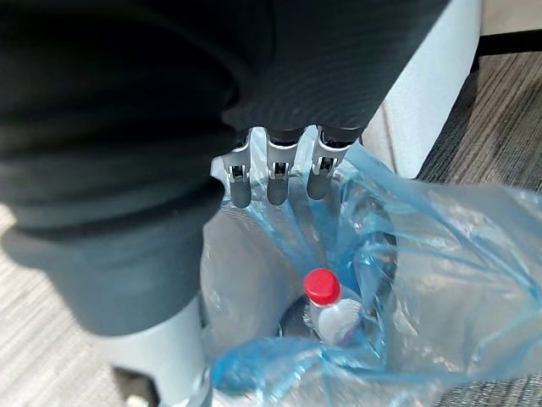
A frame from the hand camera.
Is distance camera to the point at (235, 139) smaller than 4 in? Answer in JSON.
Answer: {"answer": true}
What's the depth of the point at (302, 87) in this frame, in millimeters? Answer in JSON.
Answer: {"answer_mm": 63}
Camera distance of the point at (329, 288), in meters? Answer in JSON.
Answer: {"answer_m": 0.238}
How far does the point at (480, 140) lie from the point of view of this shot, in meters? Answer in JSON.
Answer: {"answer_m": 0.470}
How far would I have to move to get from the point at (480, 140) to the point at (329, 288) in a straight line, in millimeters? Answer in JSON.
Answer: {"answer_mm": 461}
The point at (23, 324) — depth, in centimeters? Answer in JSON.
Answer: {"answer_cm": 64.8}
